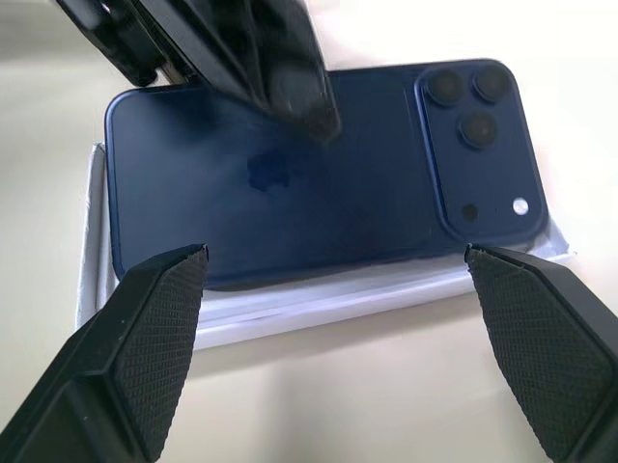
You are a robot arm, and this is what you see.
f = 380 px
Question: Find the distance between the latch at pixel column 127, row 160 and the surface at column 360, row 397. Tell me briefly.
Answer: The camera can't see the latch from here.

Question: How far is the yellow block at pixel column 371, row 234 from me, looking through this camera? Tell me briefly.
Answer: I don't see any yellow block in this image.

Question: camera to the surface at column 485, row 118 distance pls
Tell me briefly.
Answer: That's 15 cm.

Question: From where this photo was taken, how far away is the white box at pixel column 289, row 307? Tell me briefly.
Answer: It's about 14 cm away.

